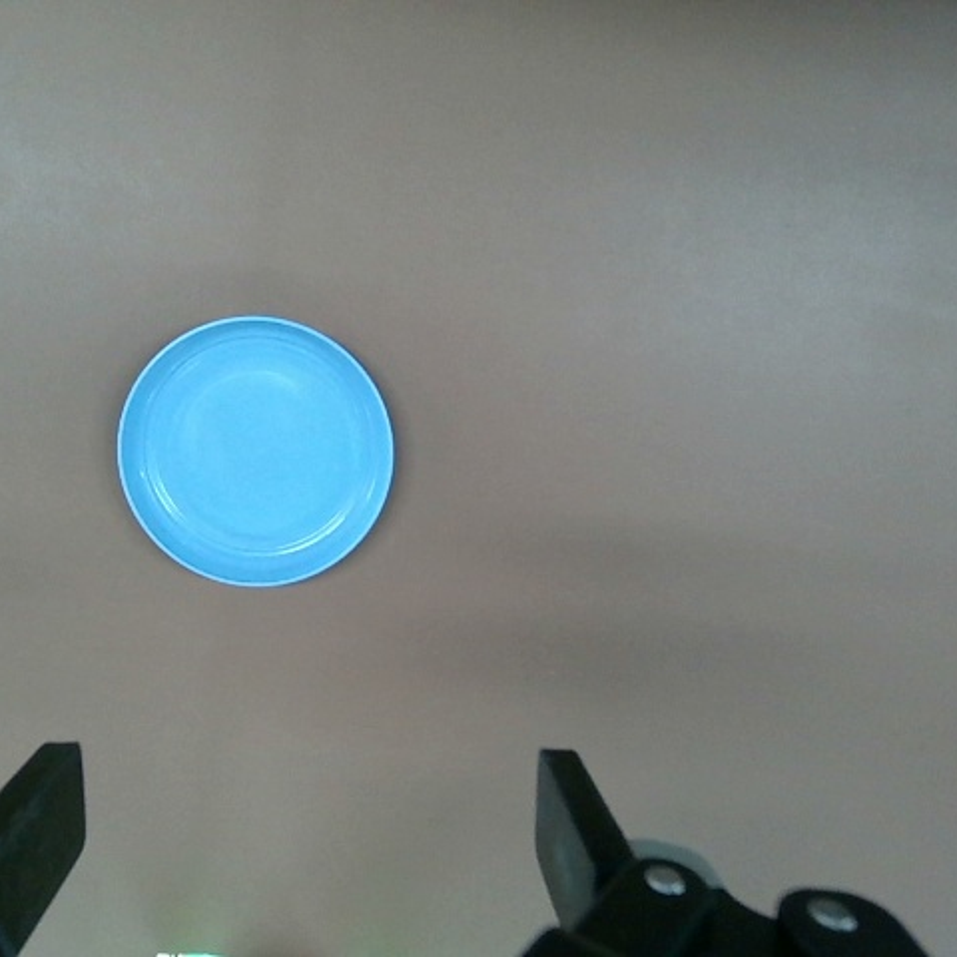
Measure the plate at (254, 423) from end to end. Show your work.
True size ≈ 19.8 cm
Edge pixels: (118, 451), (391, 451)
Size in pixels = 391 − 118 = 273 px
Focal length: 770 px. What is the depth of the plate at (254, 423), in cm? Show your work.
Depth = focal length × true size ÷ size in pixels = 770 × 19.8 ÷ 273 = 55.8 cm
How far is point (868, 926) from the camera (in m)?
0.09
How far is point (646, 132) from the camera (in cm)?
54.7
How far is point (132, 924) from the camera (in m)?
0.66
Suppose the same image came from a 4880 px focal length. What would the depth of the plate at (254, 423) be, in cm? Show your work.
Depth = focal length × true size ÷ size in pixels = 4880 × 19.8 ÷ 273 = 353.9 cm
